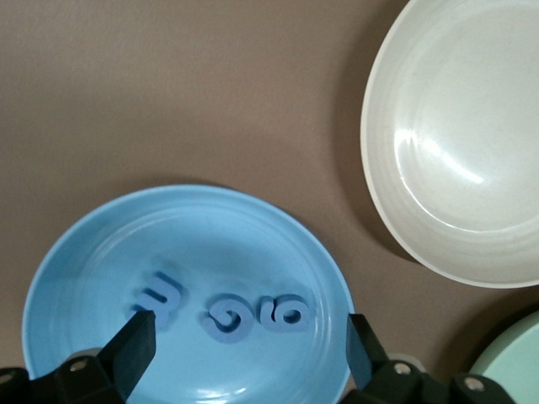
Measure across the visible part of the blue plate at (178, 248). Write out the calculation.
Physical size: about 18.3 cm
Edge pixels: (29, 294), (349, 294)
Size in the image = 349 - 29 = 320 px
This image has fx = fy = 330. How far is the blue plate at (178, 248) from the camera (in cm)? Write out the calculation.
Distance from the camera = focal length * physical size / size in the image = 330 * 18.3 / 320 = 18.9 cm
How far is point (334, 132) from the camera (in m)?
0.202
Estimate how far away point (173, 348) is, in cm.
21.8
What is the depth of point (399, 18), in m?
0.165
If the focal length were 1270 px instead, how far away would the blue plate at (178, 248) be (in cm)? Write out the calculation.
Distance from the camera = focal length * physical size / size in the image = 1270 * 18.3 / 320 = 72.6 cm
